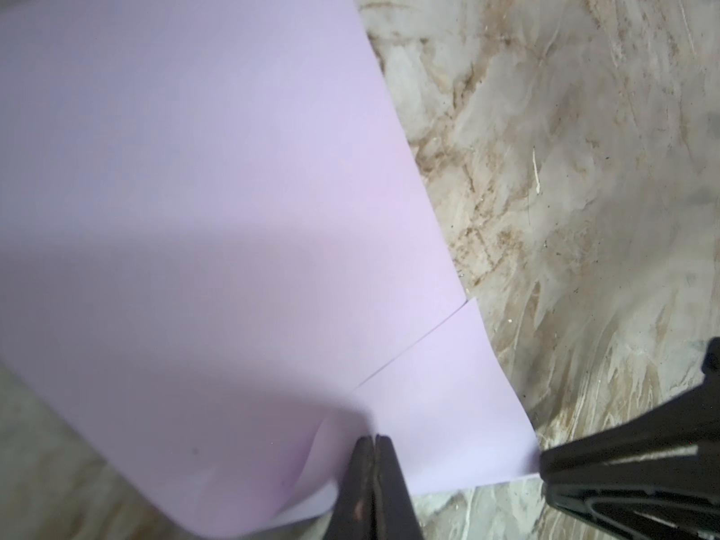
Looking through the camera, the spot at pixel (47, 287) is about 6 cm away.
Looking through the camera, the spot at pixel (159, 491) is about 7 cm away.
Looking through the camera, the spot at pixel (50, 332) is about 6 cm away.
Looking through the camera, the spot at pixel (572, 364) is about 16 cm away.
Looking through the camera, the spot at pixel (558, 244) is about 15 cm away.
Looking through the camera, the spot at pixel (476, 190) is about 12 cm away.
